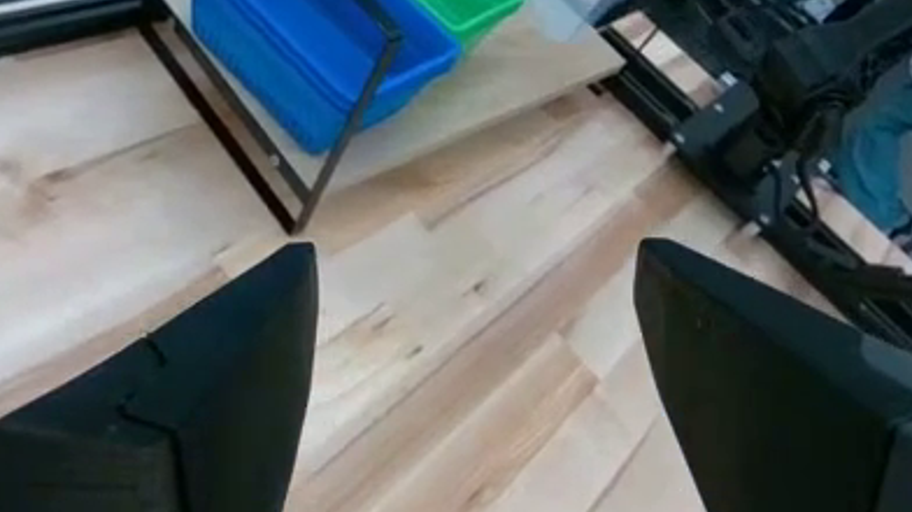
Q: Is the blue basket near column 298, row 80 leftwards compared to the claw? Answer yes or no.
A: Yes.
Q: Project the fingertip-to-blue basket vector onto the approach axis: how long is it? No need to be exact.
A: Approximately 34 centimeters.
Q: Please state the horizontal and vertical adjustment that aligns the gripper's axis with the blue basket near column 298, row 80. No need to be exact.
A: 8 centimeters left, then 6 centimeters down.
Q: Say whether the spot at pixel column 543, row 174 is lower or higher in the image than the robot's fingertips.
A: Higher.
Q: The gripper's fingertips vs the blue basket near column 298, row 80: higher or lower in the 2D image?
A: Lower.
